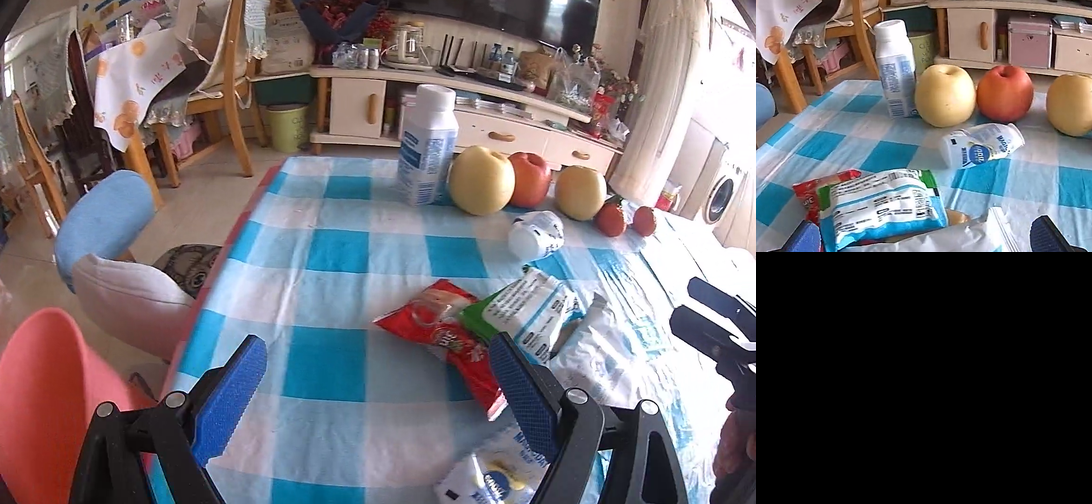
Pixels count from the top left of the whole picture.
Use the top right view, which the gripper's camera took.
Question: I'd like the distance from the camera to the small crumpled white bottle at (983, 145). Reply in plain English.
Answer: About 27.5 cm.

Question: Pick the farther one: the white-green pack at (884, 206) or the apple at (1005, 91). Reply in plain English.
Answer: The apple is the more distant one.

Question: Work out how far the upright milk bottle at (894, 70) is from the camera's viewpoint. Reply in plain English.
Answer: Maybe 33.4 cm.

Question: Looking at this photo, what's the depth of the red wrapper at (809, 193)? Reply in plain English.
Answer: That's 24.9 cm.

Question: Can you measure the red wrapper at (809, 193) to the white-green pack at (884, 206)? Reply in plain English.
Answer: Roughly 9.6 cm.

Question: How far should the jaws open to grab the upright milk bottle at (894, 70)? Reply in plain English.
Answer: I'd put it at 4.8 cm.

